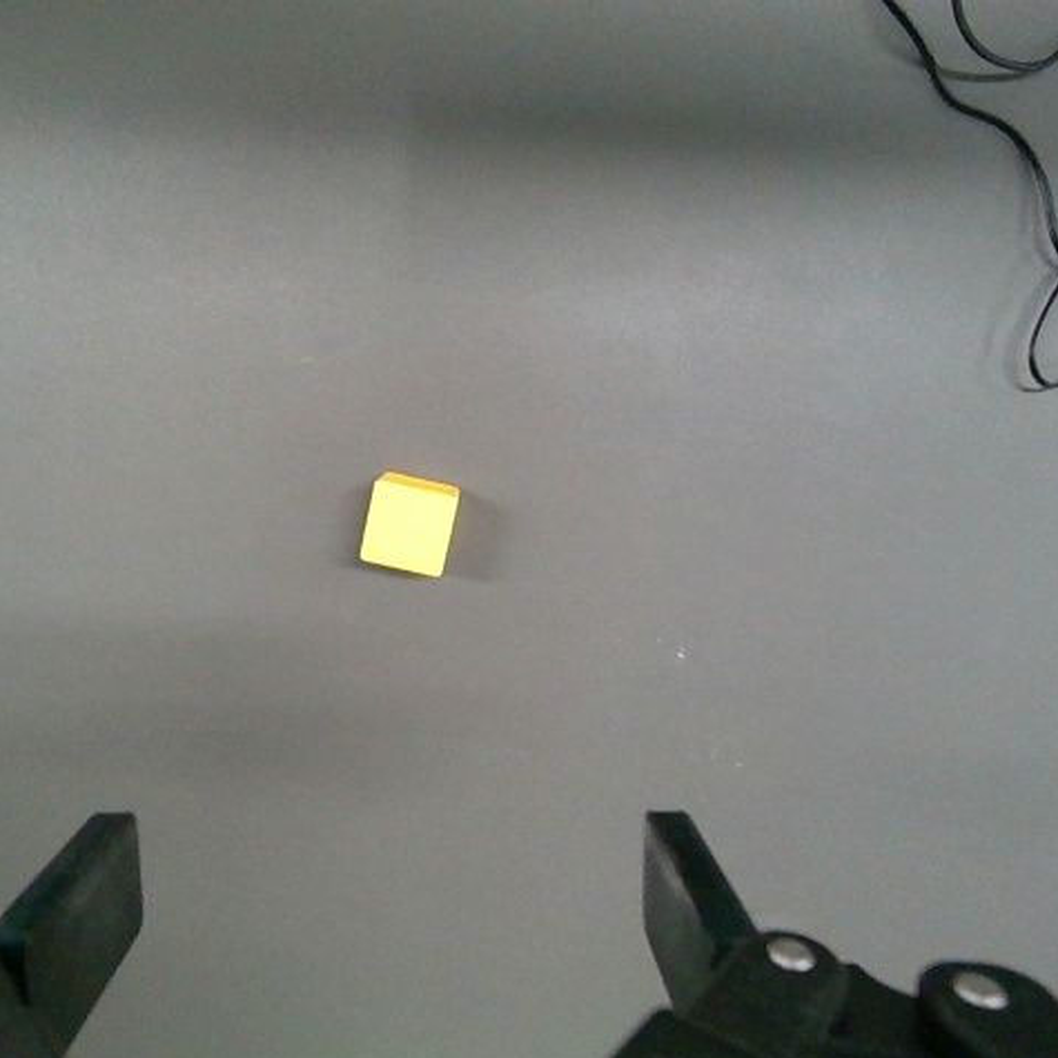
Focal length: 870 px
[request] I'm wondering whether the block seen at [413, 511] is less wide than 12 cm. (yes/no)
[reply] yes
